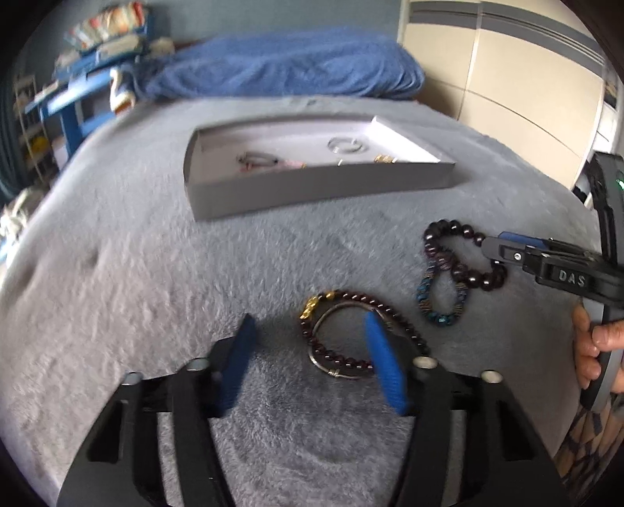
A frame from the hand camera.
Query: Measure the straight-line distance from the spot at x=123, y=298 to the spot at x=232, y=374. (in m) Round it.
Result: In the real scene, the spot at x=123, y=298 and the spot at x=232, y=374 are separated by 0.11 m, point to point.
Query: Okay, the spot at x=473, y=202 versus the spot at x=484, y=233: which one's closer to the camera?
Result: Measured from the camera, the closer of the spot at x=473, y=202 and the spot at x=484, y=233 is the spot at x=484, y=233.
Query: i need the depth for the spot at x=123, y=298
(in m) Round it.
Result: The distance between the lens and the spot at x=123, y=298 is 0.12 m.
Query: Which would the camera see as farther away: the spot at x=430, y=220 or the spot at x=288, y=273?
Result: Between the spot at x=430, y=220 and the spot at x=288, y=273, the more distant from the lens is the spot at x=430, y=220.
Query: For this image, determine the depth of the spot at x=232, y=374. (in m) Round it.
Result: The camera sees the spot at x=232, y=374 at a depth of 0.07 m.
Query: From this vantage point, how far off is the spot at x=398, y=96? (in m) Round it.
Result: As far as I can tell, the spot at x=398, y=96 is 0.88 m from the camera.
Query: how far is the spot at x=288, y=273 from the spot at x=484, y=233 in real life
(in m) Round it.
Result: The spot at x=484, y=233 and the spot at x=288, y=273 sit about 0.20 m from each other.
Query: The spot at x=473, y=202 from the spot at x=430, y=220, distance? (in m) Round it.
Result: The spot at x=473, y=202 and the spot at x=430, y=220 are 0.11 m apart.
